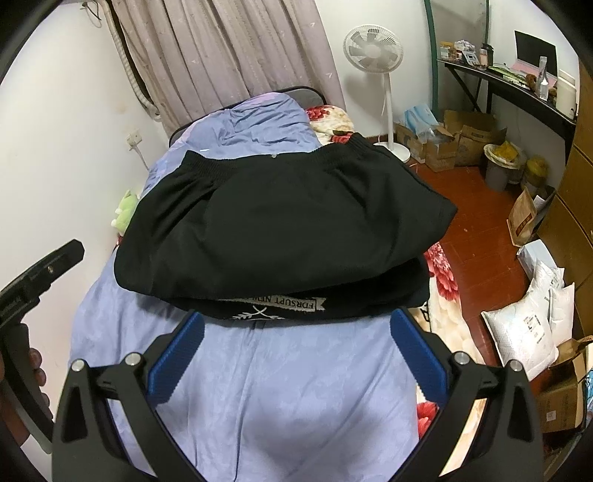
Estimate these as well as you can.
Operator: Between the spot at 410,115 and the spot at 354,180, which is at greater depth?
Robot: The spot at 410,115.
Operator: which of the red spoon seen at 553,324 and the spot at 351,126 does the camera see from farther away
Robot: Not in the image.
